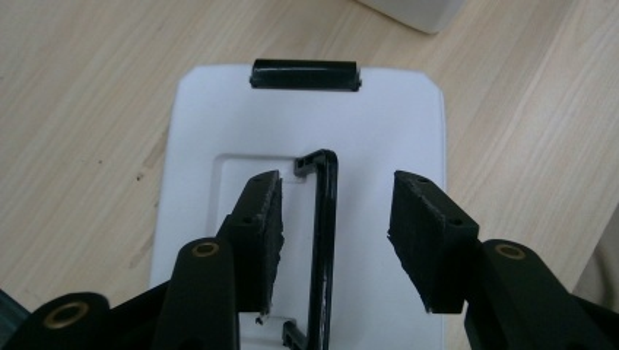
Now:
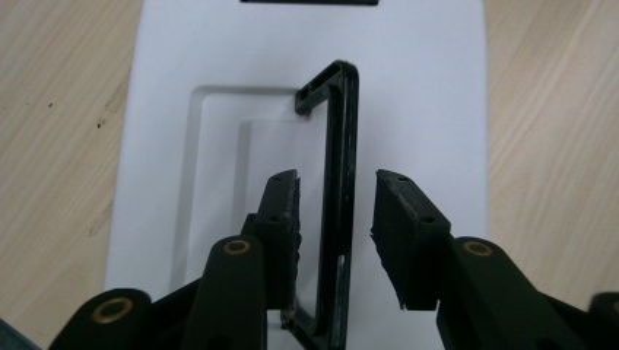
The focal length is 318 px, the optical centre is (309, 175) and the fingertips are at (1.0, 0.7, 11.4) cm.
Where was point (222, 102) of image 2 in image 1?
[238, 166]
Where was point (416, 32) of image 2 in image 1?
[387, 112]
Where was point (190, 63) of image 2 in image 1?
[213, 135]
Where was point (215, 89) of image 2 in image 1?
[232, 156]
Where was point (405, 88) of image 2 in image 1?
[378, 155]
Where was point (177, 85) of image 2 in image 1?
[203, 151]
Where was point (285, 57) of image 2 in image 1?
[286, 131]
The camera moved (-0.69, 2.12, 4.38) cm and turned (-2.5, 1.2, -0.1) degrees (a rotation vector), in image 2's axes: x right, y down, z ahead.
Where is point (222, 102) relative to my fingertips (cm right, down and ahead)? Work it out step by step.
Match in image 1: (238, 166)
Lens distortion: small
With the camera's turn undone = (238, 166) rotated by (2.5, -1.2, 0.1) degrees = (231, 152)
Parallax in y = 152 − 102 = 50 px
Pixels from centre = 152 − 175 = -23 px
Depth = (focal length × move down − pixels from centre × move ahead) ÷ parallax = (318 × 2.12 − (-23) × 4.38) ÷ 50 = (674.16 − (-100.74)) ÷ 50 = 774.9 ÷ 50 = 15.5 cm
Right of the camera = (x − centre x) × depth ÷ focal length = (222 − 309) × 15.5 ÷ 318 = -4.2 cm
Down from the camera = (y − centre y) × depth ÷ focal length = (102 − 175) × 15.5 ÷ 318 = -3.6 cm
From the fingertips = (right, down, depth) − fingertips = (-4.2, -3.6, 15.5) − (1.0, 0.7, 11.4) = (-5.2, -4.3, 4.1) cm
If I closed now, would that point be between the fingertips? no
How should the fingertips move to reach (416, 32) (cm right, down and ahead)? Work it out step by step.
Match in image 1: (387, 112)
Lens distortion: small
With the camera's turn undone = (387, 112) rotated by (2.5, -1.2, 0.1) degrees = (381, 98)
Parallax in y = 98 − 32 = 66 px
Pixels from centre = 98 − 175 = -77 px
Depth = (focal length × move down − pixels from centre × move ahead) ÷ parallax = (318 × 2.12 − (-77) × 4.38) ÷ 66 = (674.16 − (-337.26)) ÷ 66 = 1011.42 ÷ 66 = 15.3 cm
Right of the camera = (x − centre x) × depth ÷ focal length = (416 − 309) × 15.3 ÷ 318 = 5.1 cm
Down from the camera = (y − centre y) × depth ÷ focal length = (32 − 175) × 15.3 ÷ 318 = -6.9 cm
From the fingertips = (right, down, depth) − fingertips = (5.1, -6.9, 15.3) − (1.0, 0.7, 11.4) = (4.1, -7.6, 3.9) cm
If I closed now, would that point be between the fingertips? no
